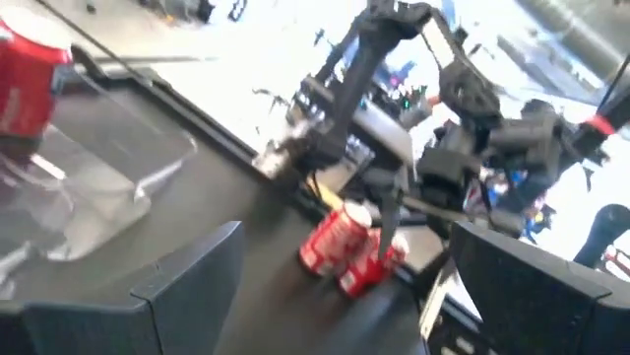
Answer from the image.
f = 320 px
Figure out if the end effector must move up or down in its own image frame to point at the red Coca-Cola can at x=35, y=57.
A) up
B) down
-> A
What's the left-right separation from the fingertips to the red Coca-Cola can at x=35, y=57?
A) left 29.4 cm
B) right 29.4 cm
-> A
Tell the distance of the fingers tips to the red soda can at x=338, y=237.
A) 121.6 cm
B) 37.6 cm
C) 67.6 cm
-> B
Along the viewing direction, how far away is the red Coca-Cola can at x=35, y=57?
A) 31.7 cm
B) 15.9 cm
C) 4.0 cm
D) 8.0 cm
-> A
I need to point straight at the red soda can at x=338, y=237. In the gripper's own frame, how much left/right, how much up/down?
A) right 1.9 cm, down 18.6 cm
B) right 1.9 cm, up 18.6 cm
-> A
